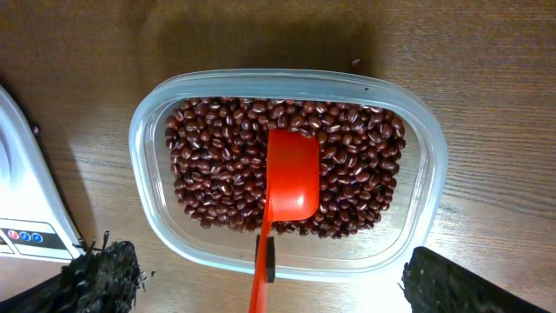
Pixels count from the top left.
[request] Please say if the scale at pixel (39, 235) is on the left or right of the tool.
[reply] Going by the photo, left.
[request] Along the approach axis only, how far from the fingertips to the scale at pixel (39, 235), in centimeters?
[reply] It's 14.5 cm.
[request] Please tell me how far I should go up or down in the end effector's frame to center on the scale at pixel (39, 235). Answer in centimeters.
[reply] Shift 11.5 cm down.
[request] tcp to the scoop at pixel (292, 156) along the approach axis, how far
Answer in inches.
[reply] Roughly 2.7 in ahead of the tips.
